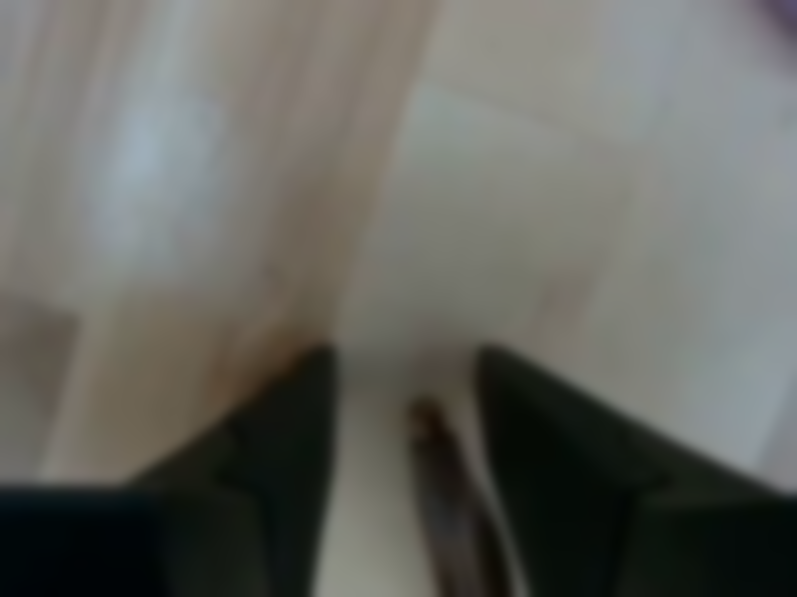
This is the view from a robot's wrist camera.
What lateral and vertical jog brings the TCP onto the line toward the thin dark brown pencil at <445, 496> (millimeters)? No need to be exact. 6 millimetres right and 20 millimetres down
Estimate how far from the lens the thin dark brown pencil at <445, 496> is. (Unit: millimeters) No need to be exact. Roughly 108 millimetres
